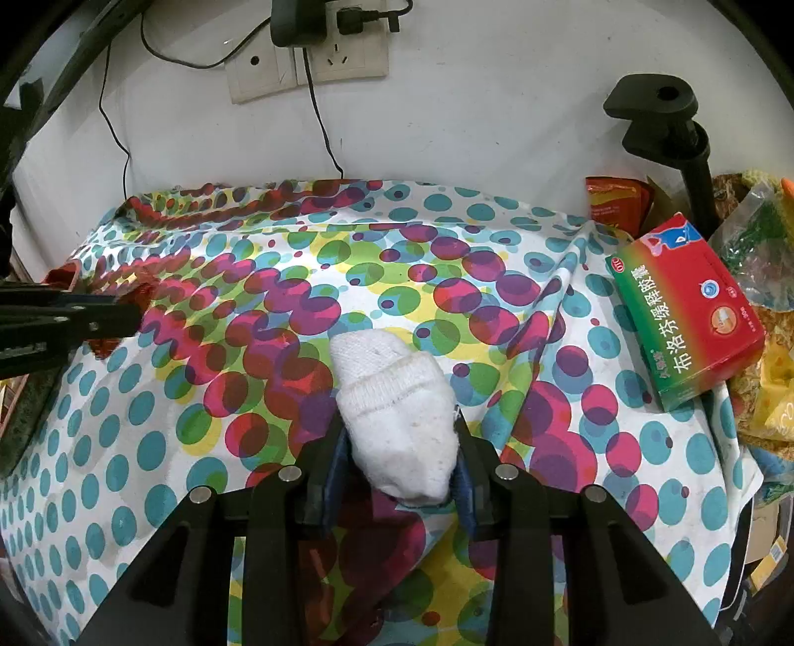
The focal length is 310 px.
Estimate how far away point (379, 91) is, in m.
0.206
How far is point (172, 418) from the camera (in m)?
0.133
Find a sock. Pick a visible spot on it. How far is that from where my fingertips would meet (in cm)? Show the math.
Where the fingertips would meet: pixel (398, 421), depth ≈ 12.9 cm
Sock: pixel (397, 413), depth ≈ 9.4 cm
Forward = object depth - fingertip depth = 9.4 - 12.9 = -3.5 cm
Right of the fingertips ≈ -0.1 cm
Down from the fingertips ≈ -1.3 cm
Straight-line distance = √(forward² + right² + down²) = √((-3.5)² + (-0.1)² + (-1.3)²) = 3.7 cm
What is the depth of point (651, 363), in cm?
11.8
